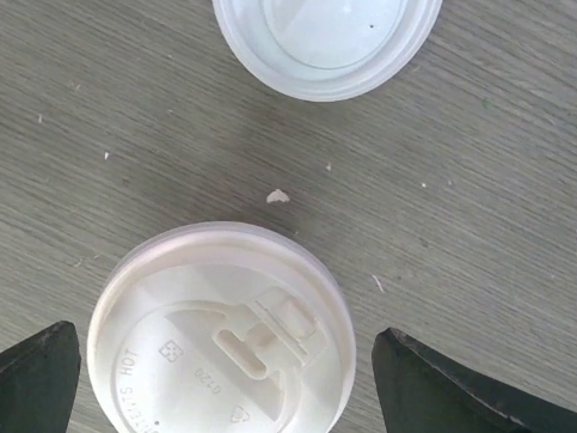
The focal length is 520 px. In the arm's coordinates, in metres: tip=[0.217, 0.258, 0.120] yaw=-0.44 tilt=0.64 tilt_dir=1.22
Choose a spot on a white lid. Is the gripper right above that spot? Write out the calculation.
White lid: at (220, 348)
Where the gripper would land: (227, 328)
Gap right in the picture ≈ -0.002 m
Gap up in the picture ≈ -0.007 m
Picture right, in the arm's axes = (cos(yaw), sin(yaw)) = (cos(-0.44), sin(-0.44)) = (0.905, -0.426)
Picture up, in the arm's axes = (-sin(yaw), cos(yaw)) = (0.426, 0.905)
Move = gap right × picture right + gap up × picture up = -0.002 × (0.905, -0.426) + (-0.007) × (0.426, 0.905) = (-0.005, -0.005) m
New position = tip + move = (0.217, 0.258) + (-0.005, -0.005) = (0.212, 0.253) m
Length of the move = √((-0.005)² + (-0.005)²) = 0.007 m
Lined up (within 0.02 m)? 0.007 < 0.02, so yes
